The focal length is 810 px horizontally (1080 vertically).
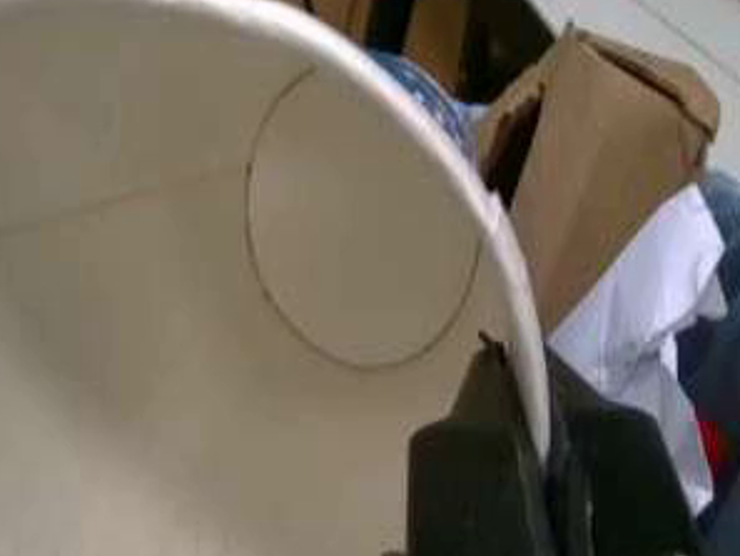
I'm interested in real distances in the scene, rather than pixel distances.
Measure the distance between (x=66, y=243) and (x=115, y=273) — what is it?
1.2 cm

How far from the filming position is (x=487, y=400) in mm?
119

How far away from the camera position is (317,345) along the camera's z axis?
0.620 feet

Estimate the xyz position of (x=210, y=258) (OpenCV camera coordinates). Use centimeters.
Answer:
(-3.4, -0.3, 18.0)

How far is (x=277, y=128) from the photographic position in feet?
0.56

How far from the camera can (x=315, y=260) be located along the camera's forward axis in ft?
0.60

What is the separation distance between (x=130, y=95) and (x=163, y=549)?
7.4 cm

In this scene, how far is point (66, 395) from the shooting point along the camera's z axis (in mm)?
169

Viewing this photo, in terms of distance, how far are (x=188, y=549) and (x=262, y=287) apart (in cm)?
4.7

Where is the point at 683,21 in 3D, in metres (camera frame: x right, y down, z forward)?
(0.204, -0.125, 0.526)

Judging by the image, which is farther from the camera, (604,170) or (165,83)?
(604,170)

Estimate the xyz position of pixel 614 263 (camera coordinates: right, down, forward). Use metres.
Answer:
(0.059, -0.003, 0.192)

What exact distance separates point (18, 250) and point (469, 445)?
0.308 feet

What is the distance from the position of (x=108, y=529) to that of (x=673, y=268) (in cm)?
13.7

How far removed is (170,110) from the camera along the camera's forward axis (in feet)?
0.51

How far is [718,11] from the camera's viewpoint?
21.29 inches

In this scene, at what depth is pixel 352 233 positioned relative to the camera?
0.577ft

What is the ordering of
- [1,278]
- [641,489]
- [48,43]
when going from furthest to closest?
[1,278] > [48,43] > [641,489]

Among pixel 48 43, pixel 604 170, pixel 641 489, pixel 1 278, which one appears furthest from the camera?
pixel 604 170

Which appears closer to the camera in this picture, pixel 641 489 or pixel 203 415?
pixel 641 489

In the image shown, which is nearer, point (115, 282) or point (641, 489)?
point (641, 489)

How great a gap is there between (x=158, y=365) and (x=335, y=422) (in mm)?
40

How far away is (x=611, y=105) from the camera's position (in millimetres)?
180
